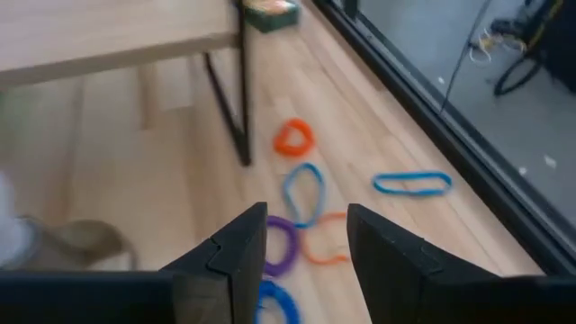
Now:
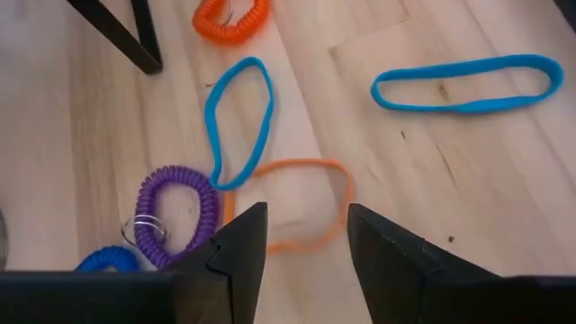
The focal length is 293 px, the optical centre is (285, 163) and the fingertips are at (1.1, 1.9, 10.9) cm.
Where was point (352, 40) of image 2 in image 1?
[358, 160]
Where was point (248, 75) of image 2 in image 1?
[305, 172]
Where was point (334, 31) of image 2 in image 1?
[348, 155]
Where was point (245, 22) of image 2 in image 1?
[300, 145]
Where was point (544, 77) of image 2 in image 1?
[445, 182]
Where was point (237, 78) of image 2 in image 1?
[299, 172]
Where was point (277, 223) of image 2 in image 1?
[332, 247]
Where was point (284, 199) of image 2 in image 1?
[334, 234]
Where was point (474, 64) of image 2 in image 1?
[415, 174]
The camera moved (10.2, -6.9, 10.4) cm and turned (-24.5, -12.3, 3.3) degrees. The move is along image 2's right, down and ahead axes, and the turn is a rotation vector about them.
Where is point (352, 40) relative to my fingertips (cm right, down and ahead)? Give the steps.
In image 1: (358, 160)
Lens distortion: small
With the camera's turn undone = (358, 160) rotated by (24.5, 12.3, -3.3) degrees = (439, 11)
Disparity in x = 439 − 352 = 87 px
Pixels from centre = 439 − 285 = 154 px
Depth = (focal length × move right − pixels from centre × move ahead) / disparity = (293 × 10.2 − 154 × 10.4) / 87 = (2988.6 − 1601.6) / 87 = 1387 / 87 = 15.9 cm
Right of the camera = (x − centre x) × depth / focal length = (352 − 285) × 15.9 / 293 = 3.6 cm
Down from the camera = (y − centre y) × depth / focal length = (40 − 163) × 15.9 / 293 = -6.7 cm
From the fingertips = (right, down, depth) − fingertips = (3.6, -6.7, 15.9) − (1.1, 1.9, 10.9) = (2.5, -8.6, 5.0) cm
Between the fingers? no
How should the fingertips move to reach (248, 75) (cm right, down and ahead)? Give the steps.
In image 1: (305, 172)
Lens distortion: small
With the camera's turn undone = (305, 172) rotated by (24.5, 12.3, -3.3) degrees = (372, 34)
Disparity in x = 372 − 248 = 124 px
Pixels from centre = 372 − 285 = 87 px
Depth = (focal length × move right − pixels from centre × move ahead) / disparity = (293 × 10.2 − 87 × 10.4) / 124 = (2988.6 − 904.8) / 124 = 2083.8 / 124 = 16.8 cm
Right of the camera = (x − centre x) × depth / focal length = (248 − 285) × 16.8 / 293 = -2.1 cm
Down from the camera = (y − centre y) × depth / focal length = (75 − 163) × 16.8 / 293 = -5.0 cm
From the fingertips = (right, down, depth) − fingertips = (-2.1, -5.0, 16.8) − (1.1, 1.9, 10.9) = (-3.2, -6.9, 5.9) cm
Between the fingers? no
